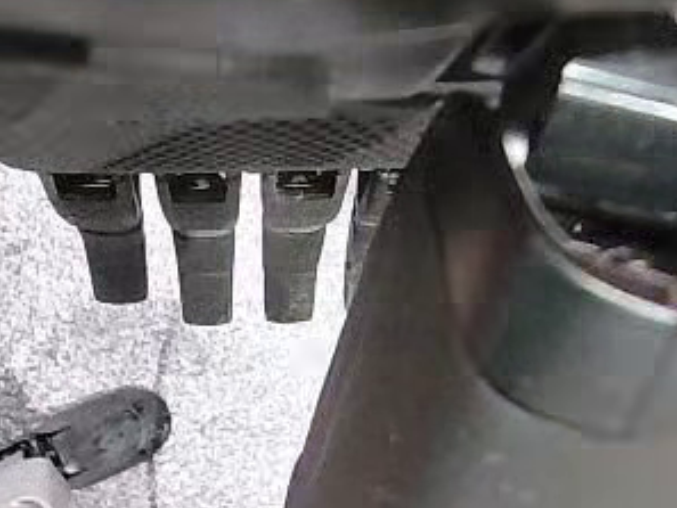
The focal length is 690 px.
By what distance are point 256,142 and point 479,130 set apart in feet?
0.122

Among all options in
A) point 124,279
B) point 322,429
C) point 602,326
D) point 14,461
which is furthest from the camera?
point 14,461

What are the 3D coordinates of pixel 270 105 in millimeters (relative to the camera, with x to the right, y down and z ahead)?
(-7, -13, 66)

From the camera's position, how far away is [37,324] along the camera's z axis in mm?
559

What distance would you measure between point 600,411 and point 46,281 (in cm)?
58.4

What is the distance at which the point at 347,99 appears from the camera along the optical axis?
2.56 inches

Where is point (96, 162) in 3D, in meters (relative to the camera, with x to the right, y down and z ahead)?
(-0.033, -0.012, 0.093)

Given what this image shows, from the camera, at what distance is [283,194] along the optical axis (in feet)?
0.462

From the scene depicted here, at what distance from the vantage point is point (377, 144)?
96mm

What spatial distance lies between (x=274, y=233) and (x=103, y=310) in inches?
18.01

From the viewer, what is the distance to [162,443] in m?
0.560

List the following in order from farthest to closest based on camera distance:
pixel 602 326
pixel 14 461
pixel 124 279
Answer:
pixel 14 461, pixel 124 279, pixel 602 326

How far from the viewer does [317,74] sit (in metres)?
0.059

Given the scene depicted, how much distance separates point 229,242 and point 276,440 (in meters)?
0.461

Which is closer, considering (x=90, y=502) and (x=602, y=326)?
(x=602, y=326)

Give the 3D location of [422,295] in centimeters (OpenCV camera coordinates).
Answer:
(0.7, 0.3, 5.7)

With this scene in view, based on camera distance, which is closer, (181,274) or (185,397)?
(181,274)

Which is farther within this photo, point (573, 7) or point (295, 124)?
point (295, 124)

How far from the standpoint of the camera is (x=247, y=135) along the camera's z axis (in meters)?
0.088

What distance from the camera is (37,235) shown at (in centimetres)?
57.6

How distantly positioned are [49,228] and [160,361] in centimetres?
14.9

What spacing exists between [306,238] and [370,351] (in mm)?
104

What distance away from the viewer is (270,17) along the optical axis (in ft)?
0.176
